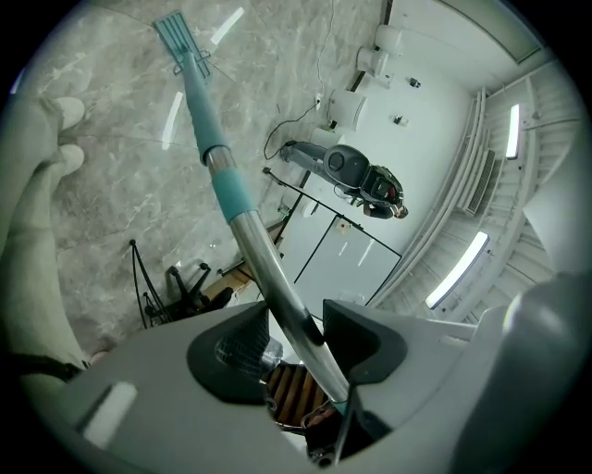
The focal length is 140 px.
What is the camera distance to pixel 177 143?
1.489ft

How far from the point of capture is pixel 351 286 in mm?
1535

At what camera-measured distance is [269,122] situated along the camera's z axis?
2.999 feet

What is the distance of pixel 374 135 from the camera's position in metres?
2.064

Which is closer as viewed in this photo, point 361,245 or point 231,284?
point 361,245

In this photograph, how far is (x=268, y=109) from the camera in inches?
31.76

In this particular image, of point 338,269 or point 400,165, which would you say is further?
point 400,165

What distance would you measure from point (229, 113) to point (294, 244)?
8.719 ft

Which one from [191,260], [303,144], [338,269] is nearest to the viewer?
[191,260]

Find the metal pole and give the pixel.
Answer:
(278, 296)

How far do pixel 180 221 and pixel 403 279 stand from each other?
3437 millimetres

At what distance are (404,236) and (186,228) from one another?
3.365 m

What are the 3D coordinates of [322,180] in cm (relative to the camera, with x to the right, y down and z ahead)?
(53.9, -106.5, 257.7)

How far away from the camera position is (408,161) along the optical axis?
2006mm

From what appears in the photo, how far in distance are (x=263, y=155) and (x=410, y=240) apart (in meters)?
3.036

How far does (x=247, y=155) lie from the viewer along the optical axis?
94.9cm

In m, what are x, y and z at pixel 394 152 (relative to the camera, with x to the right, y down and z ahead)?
(1.861, -1.557, 2.041)

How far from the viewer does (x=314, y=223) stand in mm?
2812
